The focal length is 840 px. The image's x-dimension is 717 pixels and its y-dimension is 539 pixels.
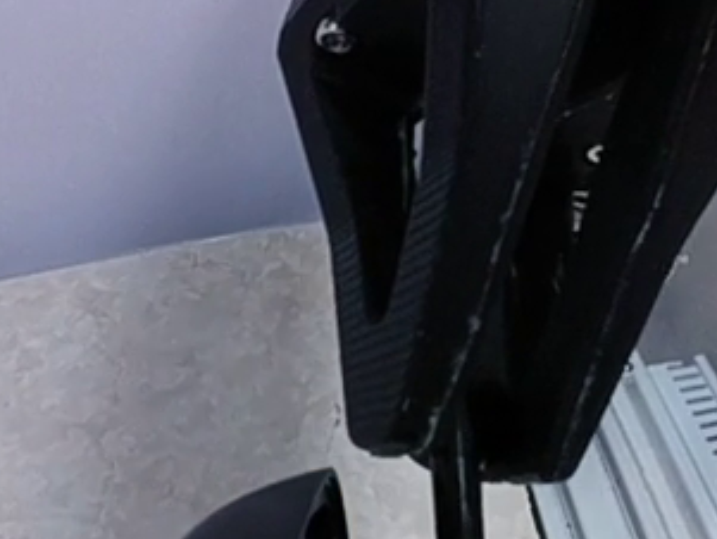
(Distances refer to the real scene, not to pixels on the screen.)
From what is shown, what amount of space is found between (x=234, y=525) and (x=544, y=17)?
0.221 ft

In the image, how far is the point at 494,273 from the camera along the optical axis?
0.09 metres

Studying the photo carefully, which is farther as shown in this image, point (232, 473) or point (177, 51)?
point (177, 51)

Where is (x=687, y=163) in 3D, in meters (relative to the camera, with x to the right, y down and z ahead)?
(0.041, -0.014, 0.101)

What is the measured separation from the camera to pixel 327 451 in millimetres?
471

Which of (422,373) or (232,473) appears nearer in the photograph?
(422,373)

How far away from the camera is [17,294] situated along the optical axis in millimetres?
695

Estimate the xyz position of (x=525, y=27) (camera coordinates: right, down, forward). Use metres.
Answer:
(0.018, -0.028, 0.092)

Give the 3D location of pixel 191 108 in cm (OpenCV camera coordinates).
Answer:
(-14.9, -14.5, 73.8)

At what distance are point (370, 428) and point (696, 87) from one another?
59 mm

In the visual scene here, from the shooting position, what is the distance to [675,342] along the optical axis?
50.3 cm

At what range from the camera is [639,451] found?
0.43m

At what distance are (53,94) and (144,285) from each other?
0.673 feet

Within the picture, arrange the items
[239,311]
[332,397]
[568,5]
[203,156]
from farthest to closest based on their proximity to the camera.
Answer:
[203,156], [239,311], [332,397], [568,5]

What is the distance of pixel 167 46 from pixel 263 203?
175 millimetres

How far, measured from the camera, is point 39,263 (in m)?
0.80

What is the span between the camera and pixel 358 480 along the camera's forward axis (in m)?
0.45

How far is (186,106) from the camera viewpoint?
736 mm

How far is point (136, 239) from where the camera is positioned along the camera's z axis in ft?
2.62

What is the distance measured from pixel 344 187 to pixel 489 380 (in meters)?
0.04

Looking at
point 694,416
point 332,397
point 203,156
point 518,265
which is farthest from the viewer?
point 203,156

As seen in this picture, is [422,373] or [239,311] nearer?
[422,373]

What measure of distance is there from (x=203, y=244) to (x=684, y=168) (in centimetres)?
63.4
